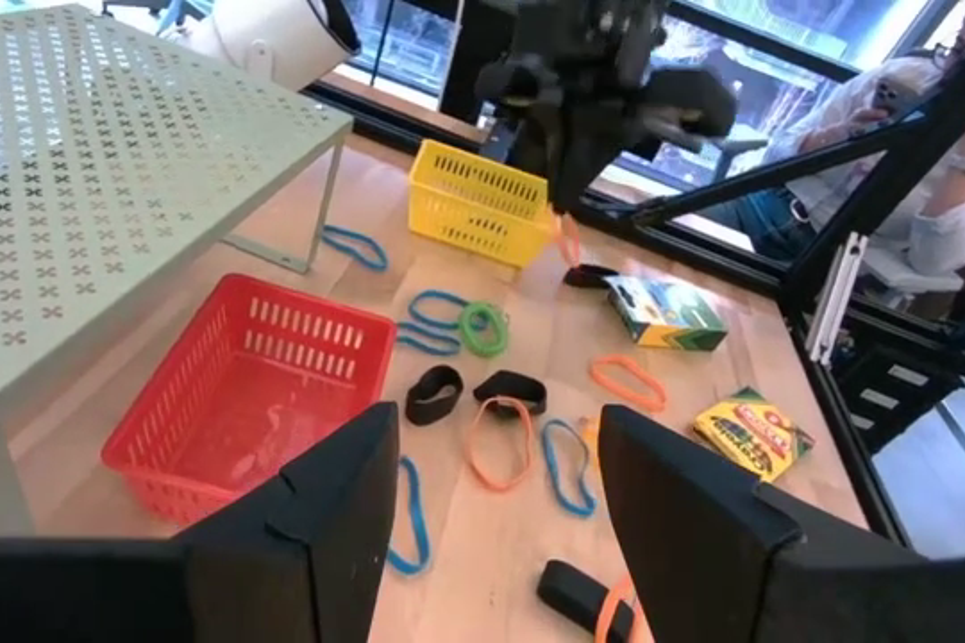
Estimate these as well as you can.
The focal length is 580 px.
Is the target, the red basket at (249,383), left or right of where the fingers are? left
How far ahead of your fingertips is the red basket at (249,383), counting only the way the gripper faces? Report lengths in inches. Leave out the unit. 9.6
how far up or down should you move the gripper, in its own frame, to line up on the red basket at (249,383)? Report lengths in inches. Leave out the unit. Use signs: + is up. -4.2
